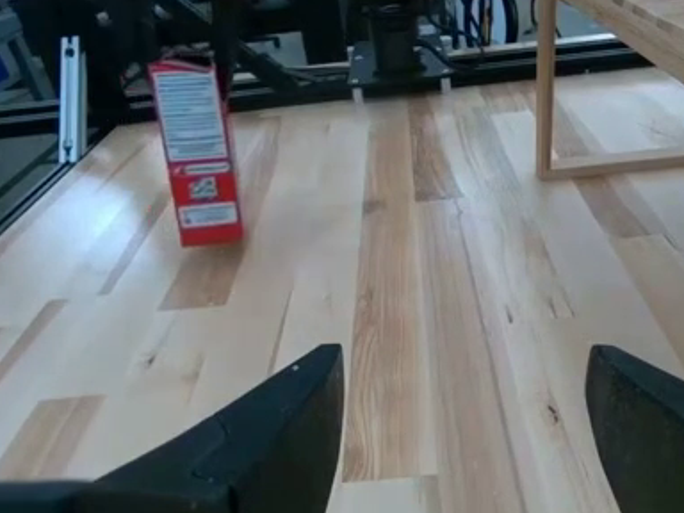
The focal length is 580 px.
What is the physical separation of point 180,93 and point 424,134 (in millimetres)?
288

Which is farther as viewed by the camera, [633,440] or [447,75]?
[447,75]

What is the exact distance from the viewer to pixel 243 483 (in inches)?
2.46

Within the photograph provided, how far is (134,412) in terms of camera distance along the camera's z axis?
13.15 inches

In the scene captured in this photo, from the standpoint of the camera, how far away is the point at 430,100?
2.321ft

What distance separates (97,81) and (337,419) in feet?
2.474

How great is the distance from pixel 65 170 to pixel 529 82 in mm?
554

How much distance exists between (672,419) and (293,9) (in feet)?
3.605

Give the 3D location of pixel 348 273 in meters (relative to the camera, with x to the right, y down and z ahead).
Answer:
(0.006, 0.012, 0.419)

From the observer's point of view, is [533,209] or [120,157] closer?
[533,209]

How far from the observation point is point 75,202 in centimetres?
60.5

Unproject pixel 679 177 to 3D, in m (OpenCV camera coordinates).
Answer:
(0.281, -0.066, 0.455)

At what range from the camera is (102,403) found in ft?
1.136

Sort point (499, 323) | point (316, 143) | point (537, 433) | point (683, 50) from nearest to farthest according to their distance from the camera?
point (683, 50), point (537, 433), point (499, 323), point (316, 143)

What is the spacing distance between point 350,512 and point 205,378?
0.132 m

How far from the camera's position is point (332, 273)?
423 mm

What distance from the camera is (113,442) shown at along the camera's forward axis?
31.7 centimetres

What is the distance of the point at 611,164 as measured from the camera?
47.6 centimetres

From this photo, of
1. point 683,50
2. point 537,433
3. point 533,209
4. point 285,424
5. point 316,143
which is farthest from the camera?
point 316,143

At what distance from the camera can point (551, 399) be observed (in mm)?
285

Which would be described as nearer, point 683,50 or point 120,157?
point 683,50

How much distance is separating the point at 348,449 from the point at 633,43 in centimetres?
23.1

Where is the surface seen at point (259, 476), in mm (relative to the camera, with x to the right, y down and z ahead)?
(-9, 25, 67)
